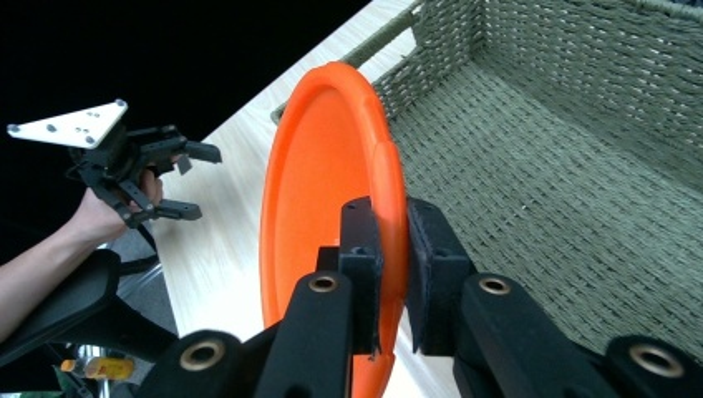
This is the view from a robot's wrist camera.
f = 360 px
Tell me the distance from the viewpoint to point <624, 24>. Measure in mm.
About 272 millimetres.
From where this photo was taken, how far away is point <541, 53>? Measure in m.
About 0.368 metres.
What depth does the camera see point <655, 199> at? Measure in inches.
About 11.5 inches.
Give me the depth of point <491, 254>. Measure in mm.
About 323 millimetres.
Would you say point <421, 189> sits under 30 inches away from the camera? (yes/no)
Yes.
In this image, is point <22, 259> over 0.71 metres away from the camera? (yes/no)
No.
